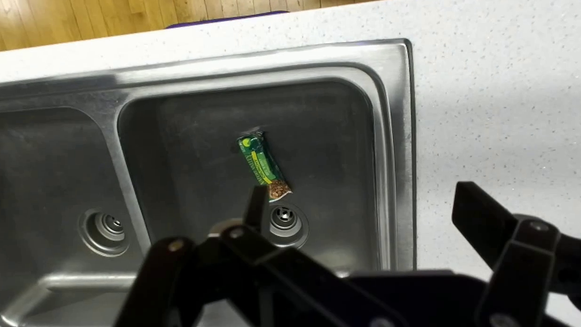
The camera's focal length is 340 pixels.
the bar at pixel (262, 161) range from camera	23.0 inches
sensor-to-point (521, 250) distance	3.6 inches
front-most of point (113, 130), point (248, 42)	point (248, 42)
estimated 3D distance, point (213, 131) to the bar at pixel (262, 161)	4.1 inches
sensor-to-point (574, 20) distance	14.0 inches
